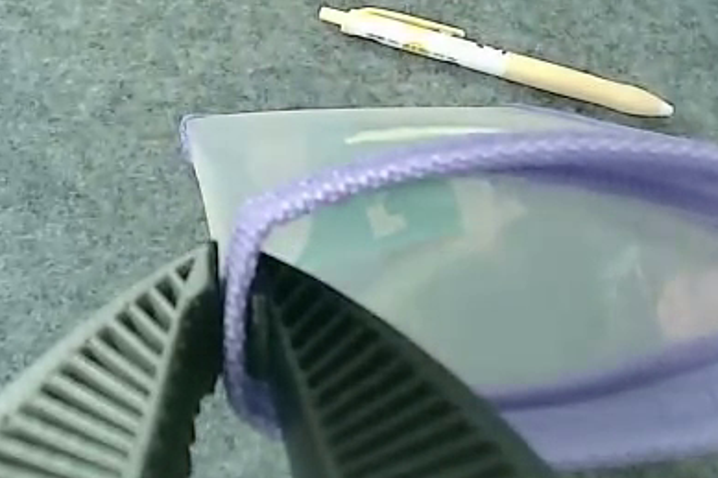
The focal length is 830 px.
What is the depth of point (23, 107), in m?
0.316
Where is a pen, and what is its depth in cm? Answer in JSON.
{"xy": [442, 41], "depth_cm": 33.3}
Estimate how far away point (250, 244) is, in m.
0.124
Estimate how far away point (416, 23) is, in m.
0.341
